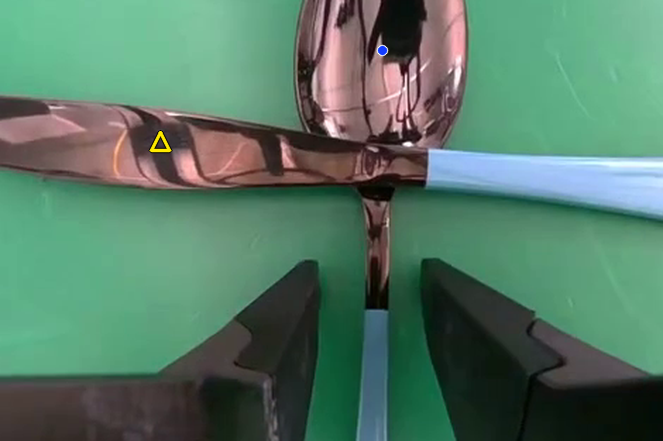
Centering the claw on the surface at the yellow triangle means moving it 1.8 inches left and 1.4 inches up.
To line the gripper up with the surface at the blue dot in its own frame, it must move 2.1 inches up.
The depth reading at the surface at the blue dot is 3.8 inches.
